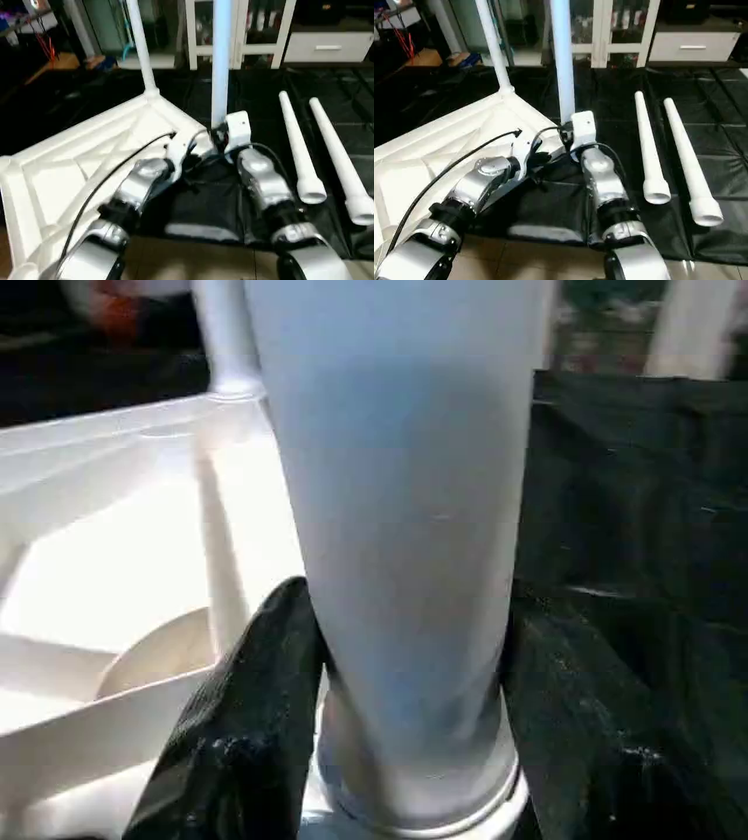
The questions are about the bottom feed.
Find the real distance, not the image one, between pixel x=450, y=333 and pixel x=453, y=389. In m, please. roughly 0.006 m
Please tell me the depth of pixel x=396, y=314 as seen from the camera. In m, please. 0.046 m from the camera.
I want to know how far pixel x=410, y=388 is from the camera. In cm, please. 5.0 cm, roughly.
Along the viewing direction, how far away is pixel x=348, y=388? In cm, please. 5.1 cm, roughly.
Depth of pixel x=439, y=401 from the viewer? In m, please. About 0.051 m.
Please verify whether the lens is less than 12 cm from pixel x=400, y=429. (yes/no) Yes.
